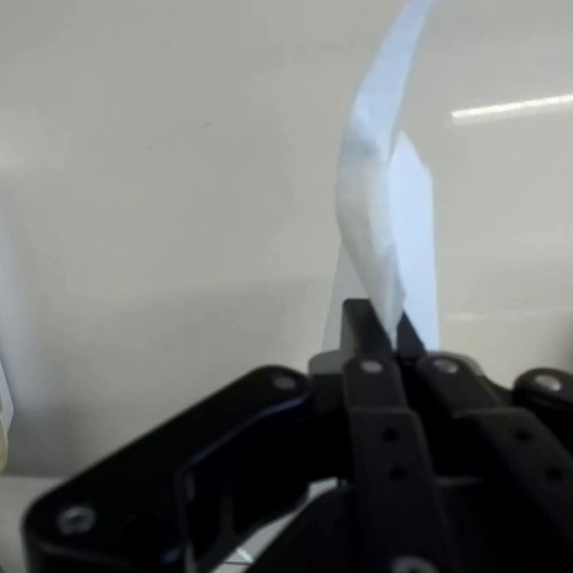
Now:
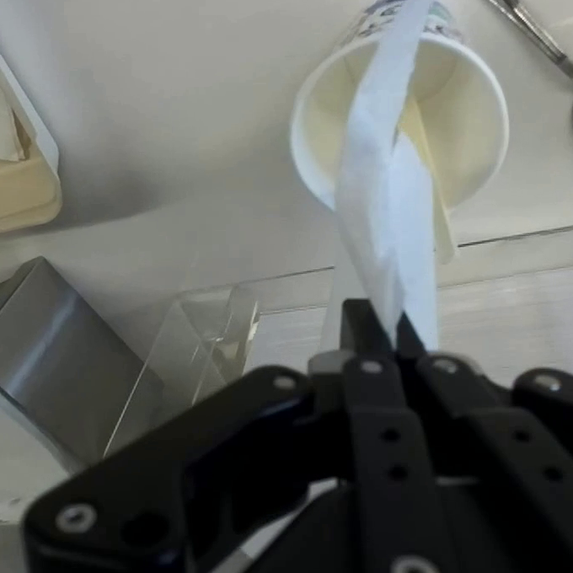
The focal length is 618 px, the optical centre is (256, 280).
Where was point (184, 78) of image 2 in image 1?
[140, 383]
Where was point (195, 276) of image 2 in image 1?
hidden
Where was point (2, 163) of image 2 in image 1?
out of view
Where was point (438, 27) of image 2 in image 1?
hidden
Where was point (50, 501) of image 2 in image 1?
on the gripper
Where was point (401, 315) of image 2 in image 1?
on the gripper
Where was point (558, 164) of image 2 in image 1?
hidden
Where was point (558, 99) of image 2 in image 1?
hidden
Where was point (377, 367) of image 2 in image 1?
on the gripper
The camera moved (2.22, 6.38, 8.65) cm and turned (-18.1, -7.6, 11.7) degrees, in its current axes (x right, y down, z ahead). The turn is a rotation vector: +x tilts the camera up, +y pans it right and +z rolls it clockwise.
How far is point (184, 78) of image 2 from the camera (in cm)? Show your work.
Same point in image 1: (140, 383)
Lens distortion: small
Without the rotation = (140, 383) rotated by (18.1, 7.6, -11.7) degrees = (227, 200)
Parallax in y = 200 - 78 = 122 px
Pixels from centre = 200 - 280 = -80 px
Depth = (focal length * move down - pixels from centre * move ahead) / parallax = (618 * 6.38 - (-80) * 8.65) / 122 = (3942.84 - (-692)) / 122 = 4634.84 / 122 = 38.0 cm
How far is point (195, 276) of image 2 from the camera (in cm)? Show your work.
Same point in image 1: hidden, so can't triangulate
Depth by eye ~ 48.3 cm
